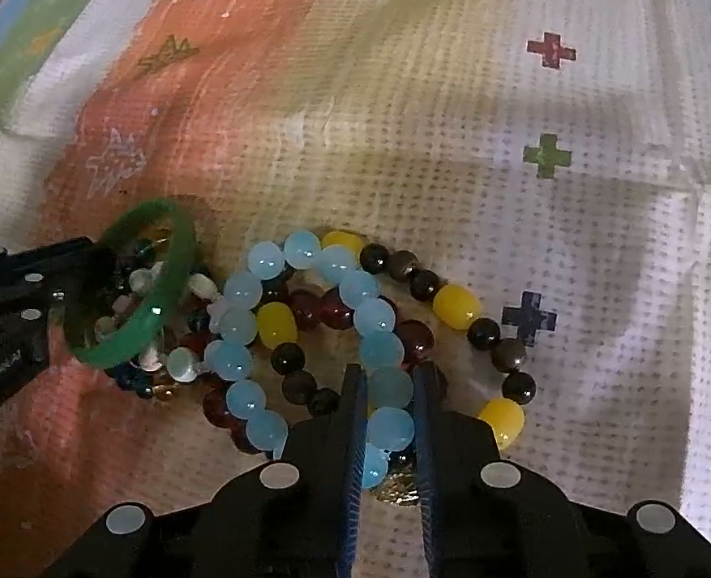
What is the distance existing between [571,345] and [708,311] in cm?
4.8

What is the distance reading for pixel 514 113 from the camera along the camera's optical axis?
16.5cm

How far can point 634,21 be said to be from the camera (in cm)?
17.1

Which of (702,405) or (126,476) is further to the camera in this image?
(126,476)

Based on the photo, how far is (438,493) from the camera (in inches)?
2.95

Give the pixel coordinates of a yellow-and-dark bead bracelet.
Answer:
[456,308]

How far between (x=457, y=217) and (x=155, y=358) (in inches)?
4.39

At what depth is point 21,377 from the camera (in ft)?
0.37

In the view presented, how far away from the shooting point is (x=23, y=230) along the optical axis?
0.683 feet

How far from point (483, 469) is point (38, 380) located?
18.1 centimetres

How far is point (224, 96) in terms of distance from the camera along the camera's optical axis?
204 millimetres

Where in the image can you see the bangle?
(155, 304)

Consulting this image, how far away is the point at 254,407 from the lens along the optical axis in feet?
0.44

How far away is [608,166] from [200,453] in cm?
16.7

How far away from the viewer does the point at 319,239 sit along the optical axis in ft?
0.55

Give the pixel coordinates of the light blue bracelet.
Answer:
(236,328)

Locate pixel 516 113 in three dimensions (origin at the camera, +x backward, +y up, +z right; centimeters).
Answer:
(-16.5, 6.3, 5.7)

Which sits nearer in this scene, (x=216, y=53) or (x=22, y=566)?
(x=22, y=566)

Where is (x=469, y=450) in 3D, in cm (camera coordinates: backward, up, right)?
(-8.5, -2.9, 2.0)

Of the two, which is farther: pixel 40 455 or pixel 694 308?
pixel 40 455
